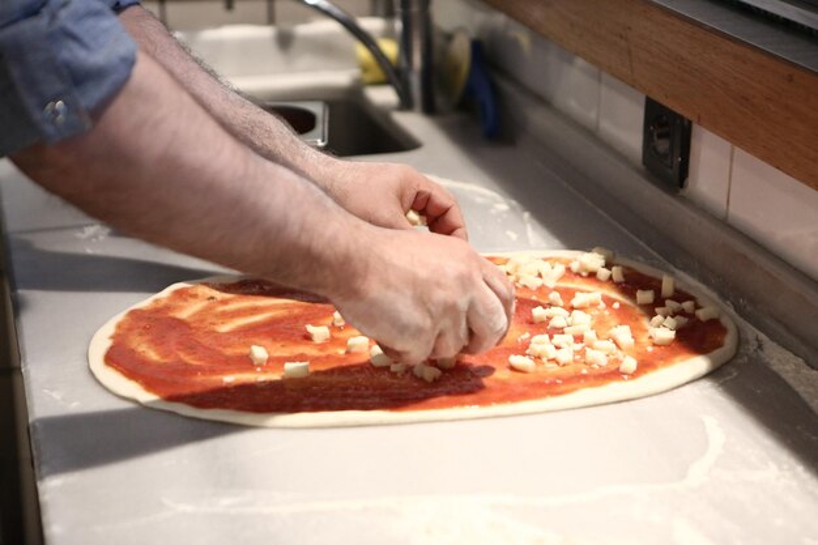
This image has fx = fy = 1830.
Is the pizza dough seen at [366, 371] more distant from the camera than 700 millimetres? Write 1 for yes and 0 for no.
1
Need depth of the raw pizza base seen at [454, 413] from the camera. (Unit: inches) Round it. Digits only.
42
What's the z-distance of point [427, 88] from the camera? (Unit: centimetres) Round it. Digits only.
164
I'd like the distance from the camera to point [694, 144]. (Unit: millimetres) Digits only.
1254
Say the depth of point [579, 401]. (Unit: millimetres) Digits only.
1067
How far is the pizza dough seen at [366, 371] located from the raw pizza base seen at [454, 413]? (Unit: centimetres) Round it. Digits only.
8
